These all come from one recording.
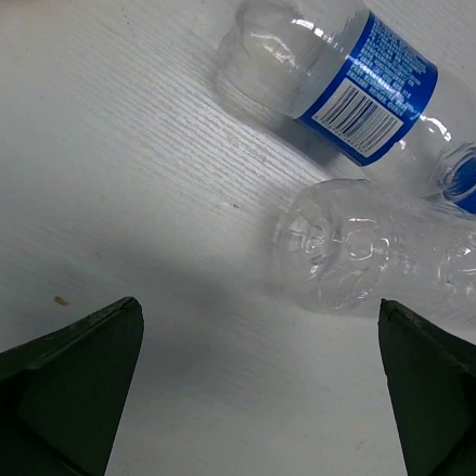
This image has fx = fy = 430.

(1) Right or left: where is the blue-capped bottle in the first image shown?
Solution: Right.
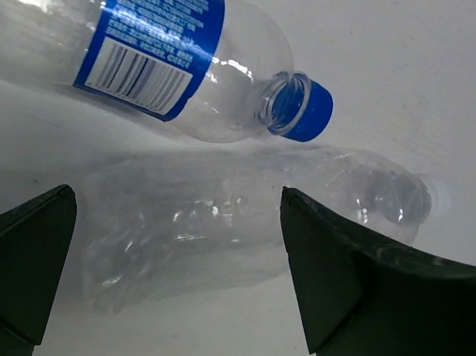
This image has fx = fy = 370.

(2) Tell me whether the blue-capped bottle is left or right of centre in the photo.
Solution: Left.
